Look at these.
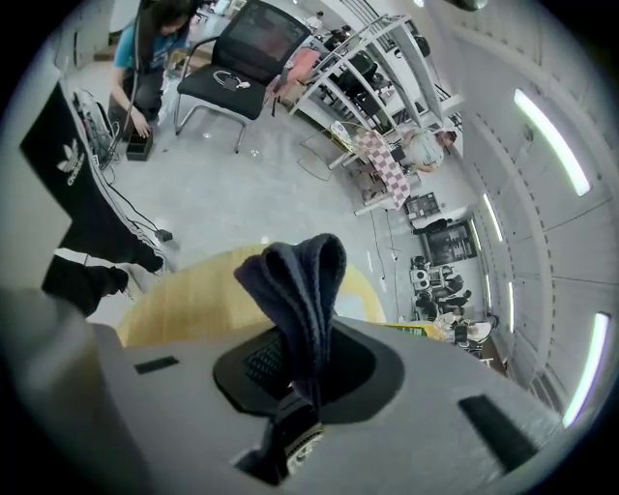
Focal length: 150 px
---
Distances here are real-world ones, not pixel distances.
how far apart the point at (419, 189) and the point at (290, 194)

19.5 ft

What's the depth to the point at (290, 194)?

4.1 ft

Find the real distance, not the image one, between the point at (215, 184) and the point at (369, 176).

9.8 ft

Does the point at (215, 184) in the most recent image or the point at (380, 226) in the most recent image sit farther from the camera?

The point at (380, 226) in the most recent image

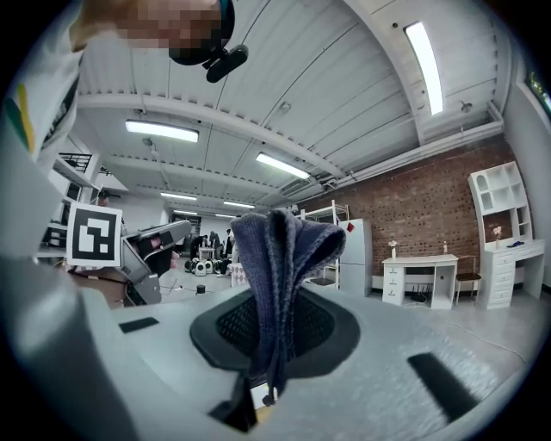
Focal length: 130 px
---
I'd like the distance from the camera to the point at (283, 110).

5.1 ft

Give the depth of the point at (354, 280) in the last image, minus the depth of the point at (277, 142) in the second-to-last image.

2.8 ft

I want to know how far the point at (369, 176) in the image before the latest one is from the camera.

9.4 ft

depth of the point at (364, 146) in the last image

6.9 ft

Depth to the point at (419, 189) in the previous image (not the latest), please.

15.6 ft

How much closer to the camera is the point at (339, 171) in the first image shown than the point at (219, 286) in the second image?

2.4 ft

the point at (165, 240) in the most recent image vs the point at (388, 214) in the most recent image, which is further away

The point at (388, 214) in the most recent image

